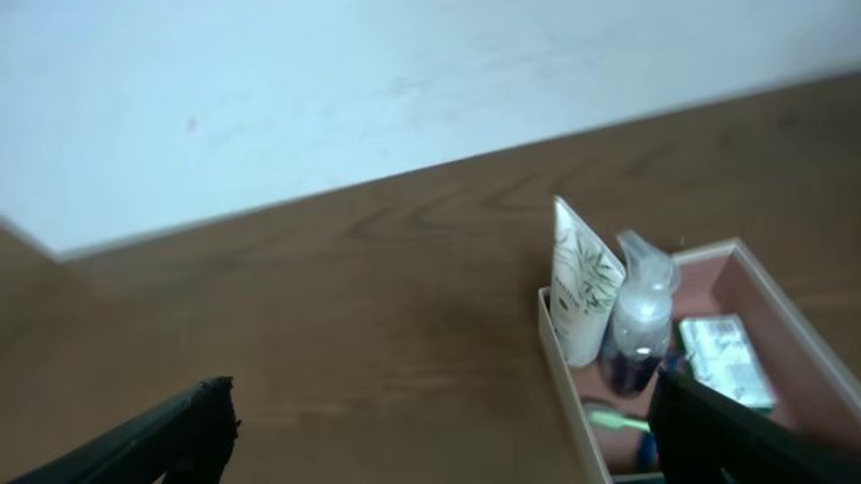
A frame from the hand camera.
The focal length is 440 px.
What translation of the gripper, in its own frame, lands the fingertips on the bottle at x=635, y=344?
Right: 6.4 inches / down: 6.2 inches / forward: 8.2 inches
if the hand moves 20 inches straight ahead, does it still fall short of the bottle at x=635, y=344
No
